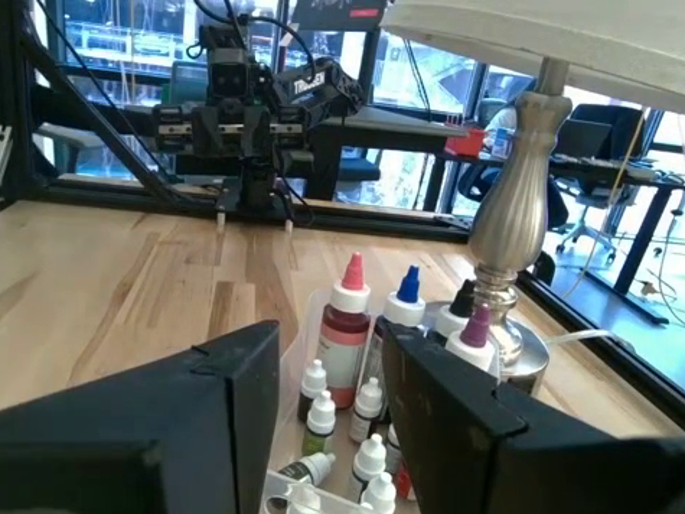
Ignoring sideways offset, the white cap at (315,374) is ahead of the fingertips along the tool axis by 16.3 cm.
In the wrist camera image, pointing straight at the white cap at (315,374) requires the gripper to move down.
